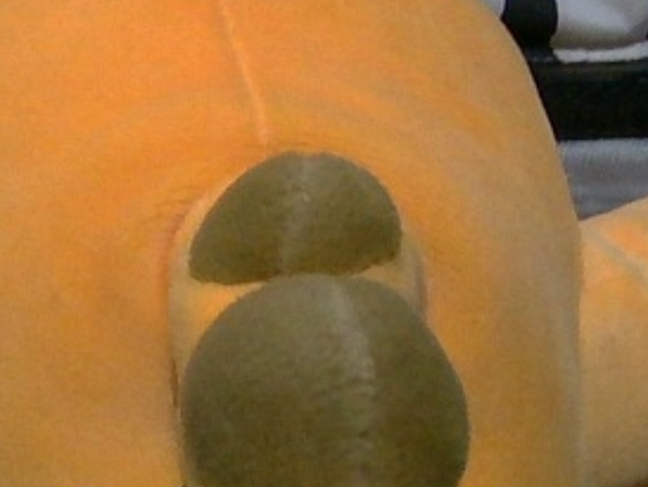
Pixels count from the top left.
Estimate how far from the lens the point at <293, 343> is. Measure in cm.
7.0 cm
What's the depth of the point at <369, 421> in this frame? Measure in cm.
6.7 cm
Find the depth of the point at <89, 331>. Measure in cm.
10.4 cm
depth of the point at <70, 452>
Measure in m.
0.102 m
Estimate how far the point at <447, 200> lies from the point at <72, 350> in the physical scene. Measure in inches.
2.0 in
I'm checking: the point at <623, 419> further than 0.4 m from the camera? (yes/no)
no
